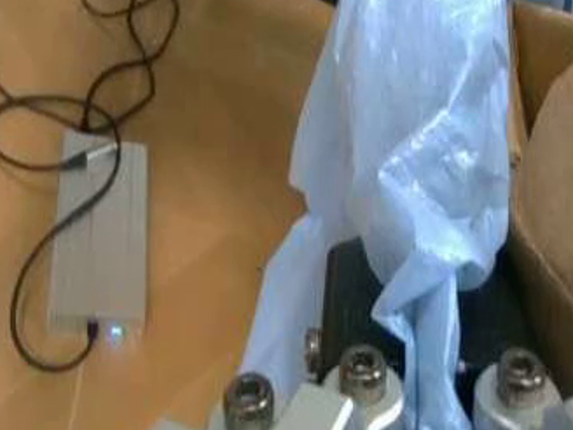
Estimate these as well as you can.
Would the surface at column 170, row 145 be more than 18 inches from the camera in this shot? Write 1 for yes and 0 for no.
1
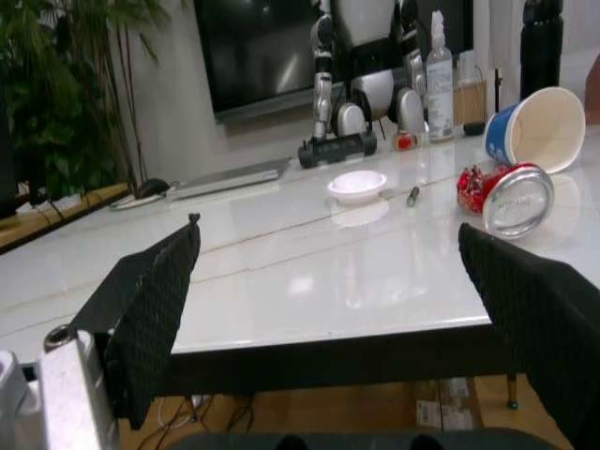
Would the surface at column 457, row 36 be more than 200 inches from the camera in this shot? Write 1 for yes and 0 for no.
0
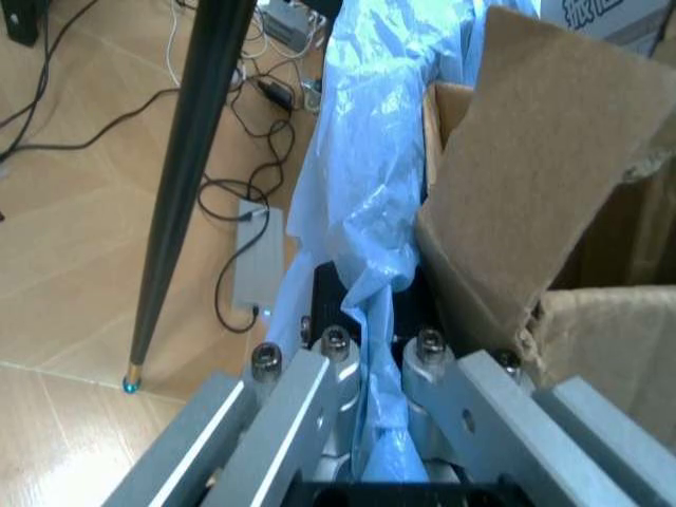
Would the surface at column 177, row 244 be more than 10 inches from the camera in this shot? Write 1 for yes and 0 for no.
1
